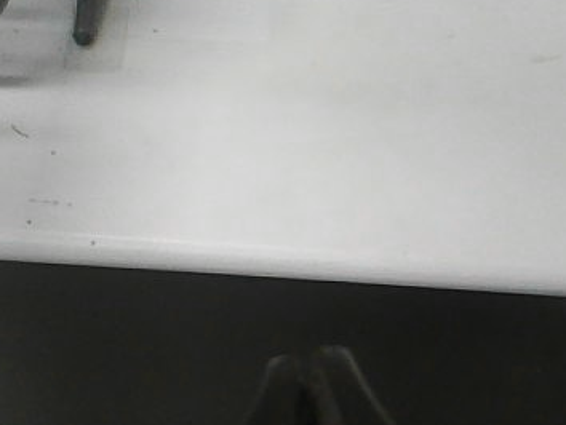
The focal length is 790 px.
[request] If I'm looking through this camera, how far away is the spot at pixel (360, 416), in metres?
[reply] 0.091m
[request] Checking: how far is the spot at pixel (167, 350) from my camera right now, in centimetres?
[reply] 107.2cm
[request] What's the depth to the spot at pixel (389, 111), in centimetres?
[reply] 40.1cm
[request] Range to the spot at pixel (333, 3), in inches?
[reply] 16.8in
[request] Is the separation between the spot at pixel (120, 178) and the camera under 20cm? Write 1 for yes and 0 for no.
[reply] 0
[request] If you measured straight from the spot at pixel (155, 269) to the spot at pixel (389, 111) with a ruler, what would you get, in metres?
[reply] 0.141m
